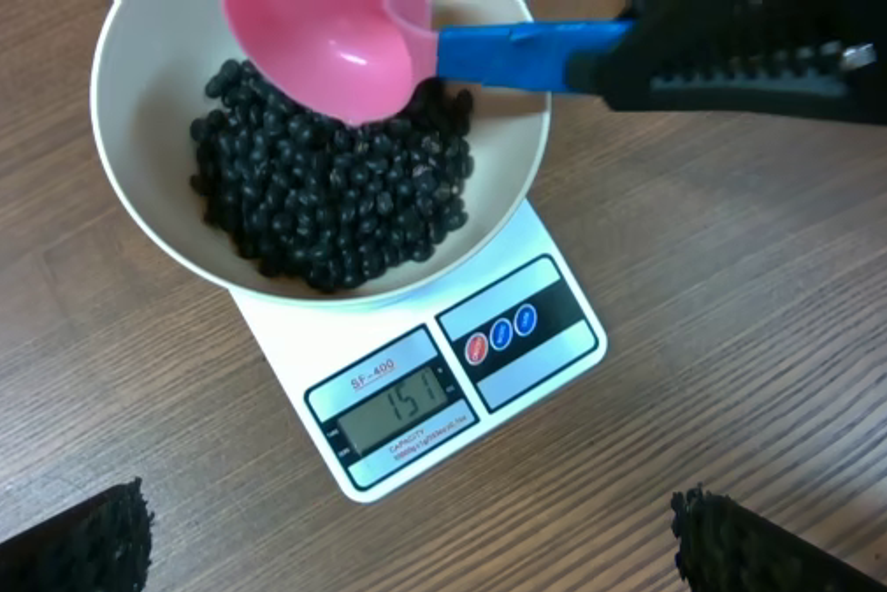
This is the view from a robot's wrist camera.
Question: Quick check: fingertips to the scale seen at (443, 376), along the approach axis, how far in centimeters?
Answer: about 16.7 cm

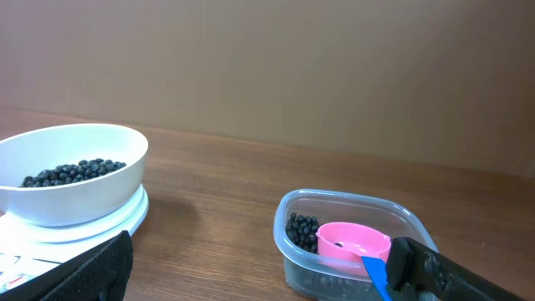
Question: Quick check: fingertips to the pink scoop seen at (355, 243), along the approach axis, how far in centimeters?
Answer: about 16.6 cm

